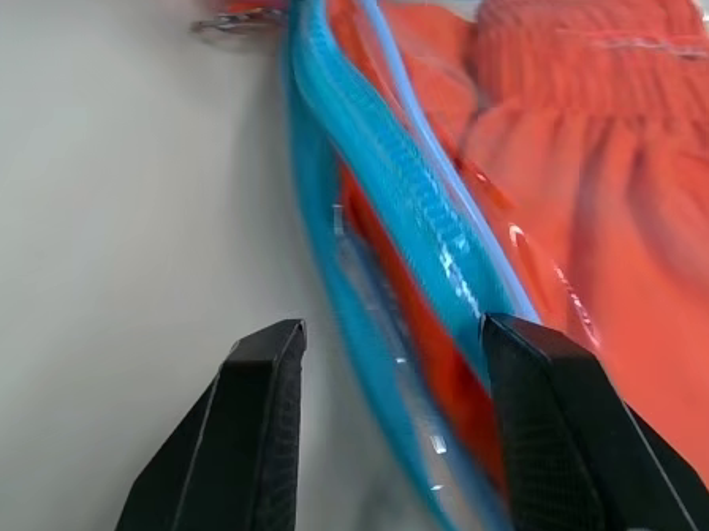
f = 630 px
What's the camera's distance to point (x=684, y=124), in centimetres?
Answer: About 18.6cm.
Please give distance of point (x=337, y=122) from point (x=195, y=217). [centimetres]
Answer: About 5.9cm.
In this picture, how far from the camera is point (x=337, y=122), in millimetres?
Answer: About 121mm.
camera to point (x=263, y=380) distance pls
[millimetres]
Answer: About 75mm.
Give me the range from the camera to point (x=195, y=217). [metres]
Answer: About 0.164m.
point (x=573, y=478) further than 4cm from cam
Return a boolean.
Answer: True
